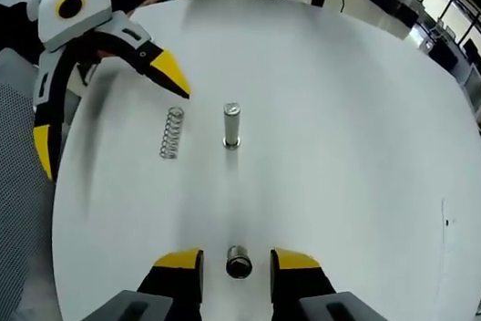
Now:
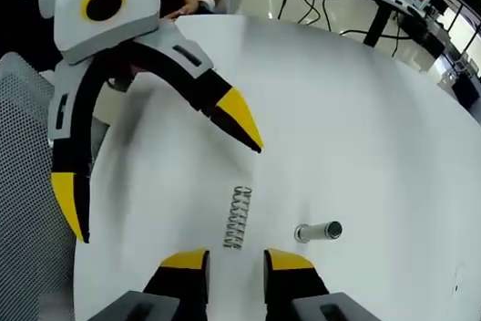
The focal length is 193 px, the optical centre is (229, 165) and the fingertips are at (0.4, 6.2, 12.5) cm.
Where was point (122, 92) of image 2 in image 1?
[91, 77]
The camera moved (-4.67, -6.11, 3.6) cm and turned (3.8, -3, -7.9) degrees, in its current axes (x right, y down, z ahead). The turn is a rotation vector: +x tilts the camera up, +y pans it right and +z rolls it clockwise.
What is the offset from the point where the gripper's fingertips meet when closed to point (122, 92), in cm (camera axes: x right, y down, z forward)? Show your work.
Same point in image 1: (91, 77)
Lens distortion: too large to triangulate
Estimated depth: about 21.7 cm
Right of the camera: about -14.5 cm
Down from the camera: about -9.8 cm
From the fingertips = (right, down, depth) - fingertips = (-14.5, -9.8, 21.7) - (0.4, 6.2, 12.5) = (-14.9, -16.0, 9.2) cm
Between the fingers? no
